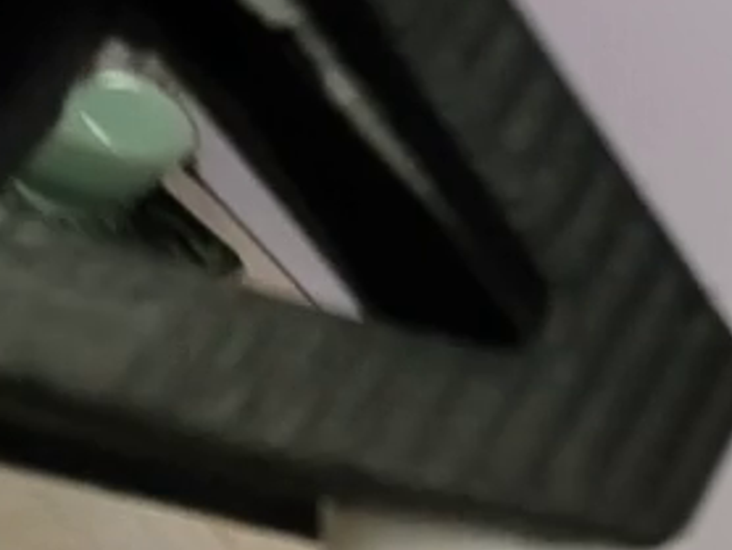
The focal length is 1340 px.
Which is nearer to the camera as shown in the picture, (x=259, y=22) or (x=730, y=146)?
(x=259, y=22)

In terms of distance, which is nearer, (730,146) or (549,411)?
(549,411)

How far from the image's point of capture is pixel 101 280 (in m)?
0.07

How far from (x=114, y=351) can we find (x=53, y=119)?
0.05 meters

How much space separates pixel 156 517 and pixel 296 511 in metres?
0.50

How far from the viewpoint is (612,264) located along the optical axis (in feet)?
0.28

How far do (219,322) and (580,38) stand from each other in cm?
69.2

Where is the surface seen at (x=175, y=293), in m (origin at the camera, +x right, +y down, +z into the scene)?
(-0.011, 0.001, 0.075)

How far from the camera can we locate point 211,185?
3.001ft

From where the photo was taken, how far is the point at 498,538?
84mm

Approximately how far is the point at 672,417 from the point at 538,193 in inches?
0.65

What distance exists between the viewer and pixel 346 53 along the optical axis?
3.43 inches

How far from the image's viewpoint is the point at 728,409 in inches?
3.36

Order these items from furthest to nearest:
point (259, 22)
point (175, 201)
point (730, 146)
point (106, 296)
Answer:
point (175, 201), point (730, 146), point (259, 22), point (106, 296)

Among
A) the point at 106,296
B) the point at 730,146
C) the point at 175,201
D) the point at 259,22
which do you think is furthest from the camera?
the point at 175,201

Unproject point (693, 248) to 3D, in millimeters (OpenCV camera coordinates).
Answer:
(175, -13, 703)

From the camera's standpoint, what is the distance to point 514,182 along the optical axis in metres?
0.08

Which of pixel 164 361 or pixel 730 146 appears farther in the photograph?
pixel 730 146

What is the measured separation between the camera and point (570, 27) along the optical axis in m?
0.75

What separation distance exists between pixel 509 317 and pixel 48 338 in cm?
3.0

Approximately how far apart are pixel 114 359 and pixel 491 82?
0.095ft

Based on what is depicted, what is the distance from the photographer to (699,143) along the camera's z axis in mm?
699

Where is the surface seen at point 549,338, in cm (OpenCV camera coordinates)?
(1.1, 0.4, 8.2)
